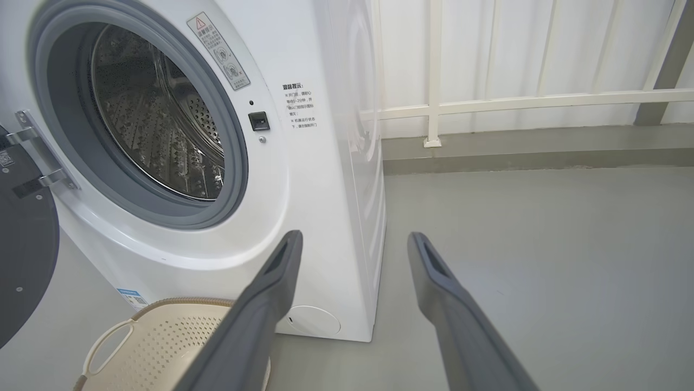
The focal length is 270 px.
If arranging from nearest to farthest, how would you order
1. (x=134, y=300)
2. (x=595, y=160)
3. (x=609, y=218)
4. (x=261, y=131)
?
(x=261, y=131)
(x=134, y=300)
(x=609, y=218)
(x=595, y=160)

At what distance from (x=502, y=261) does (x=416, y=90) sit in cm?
65.6

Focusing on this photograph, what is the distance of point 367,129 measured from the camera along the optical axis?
0.457 m

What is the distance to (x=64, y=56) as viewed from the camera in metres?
0.338

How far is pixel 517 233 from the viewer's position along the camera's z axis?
27.36 inches

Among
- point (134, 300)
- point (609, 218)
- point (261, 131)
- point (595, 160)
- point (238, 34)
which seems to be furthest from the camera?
point (595, 160)

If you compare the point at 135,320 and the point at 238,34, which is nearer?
the point at 238,34

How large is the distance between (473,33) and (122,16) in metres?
0.947

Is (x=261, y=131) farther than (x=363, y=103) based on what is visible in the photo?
No

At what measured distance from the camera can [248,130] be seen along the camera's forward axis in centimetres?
32.4

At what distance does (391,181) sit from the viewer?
3.376 ft

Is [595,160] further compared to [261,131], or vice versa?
[595,160]

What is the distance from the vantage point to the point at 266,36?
0.247 metres

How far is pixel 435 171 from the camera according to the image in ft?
3.326

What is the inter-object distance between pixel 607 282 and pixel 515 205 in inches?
11.91

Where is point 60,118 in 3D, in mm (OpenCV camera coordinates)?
(-430, -112, 373)

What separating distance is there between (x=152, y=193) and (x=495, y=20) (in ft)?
3.468

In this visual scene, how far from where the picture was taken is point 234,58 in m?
0.279

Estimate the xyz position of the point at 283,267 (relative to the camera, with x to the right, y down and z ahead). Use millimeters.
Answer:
(-20, 23, 82)

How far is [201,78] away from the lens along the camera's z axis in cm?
29.6

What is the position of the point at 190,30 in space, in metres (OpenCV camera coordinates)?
(-0.166, -0.171, 0.272)

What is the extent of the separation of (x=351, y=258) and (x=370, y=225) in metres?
0.116

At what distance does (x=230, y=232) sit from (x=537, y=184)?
3.027 ft
